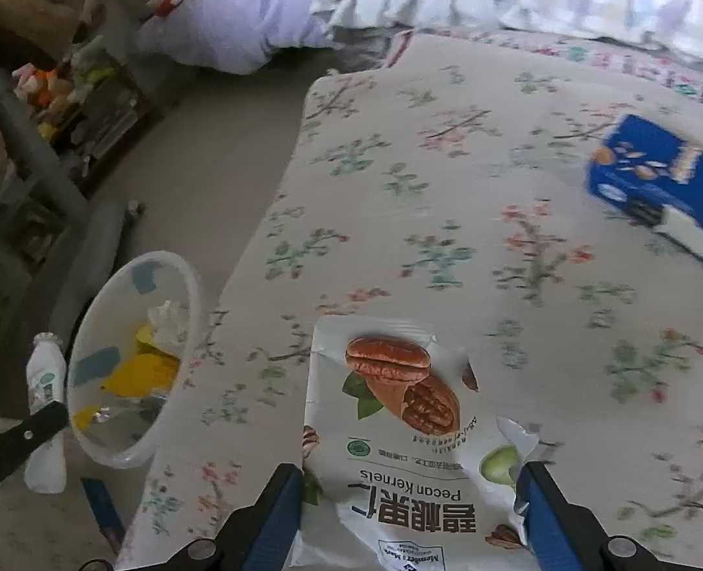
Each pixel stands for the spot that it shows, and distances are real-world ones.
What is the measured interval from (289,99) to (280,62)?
24.6 centimetres

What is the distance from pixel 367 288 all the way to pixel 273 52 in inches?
34.02

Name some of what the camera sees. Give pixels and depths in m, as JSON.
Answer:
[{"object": "torn pecan packet", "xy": [403, 449], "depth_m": 0.105}]

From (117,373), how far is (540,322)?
36.2 cm

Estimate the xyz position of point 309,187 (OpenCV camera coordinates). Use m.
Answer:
(-0.030, -0.069, 0.276)

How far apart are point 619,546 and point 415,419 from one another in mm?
68

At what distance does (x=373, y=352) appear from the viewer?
126mm

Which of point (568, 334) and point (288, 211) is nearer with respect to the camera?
point (568, 334)

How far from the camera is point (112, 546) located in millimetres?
514

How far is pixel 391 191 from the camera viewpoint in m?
0.244

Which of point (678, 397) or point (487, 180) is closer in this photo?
point (678, 397)

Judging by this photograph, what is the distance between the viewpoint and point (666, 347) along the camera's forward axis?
0.455ft

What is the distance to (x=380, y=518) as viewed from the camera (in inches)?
3.60

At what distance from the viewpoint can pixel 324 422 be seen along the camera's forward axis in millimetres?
112

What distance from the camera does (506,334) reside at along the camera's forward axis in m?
0.173

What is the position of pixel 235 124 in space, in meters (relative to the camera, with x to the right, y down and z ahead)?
(-0.348, -0.482, 1.083)

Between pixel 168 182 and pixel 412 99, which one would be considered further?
pixel 168 182

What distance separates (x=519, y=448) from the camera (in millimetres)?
103
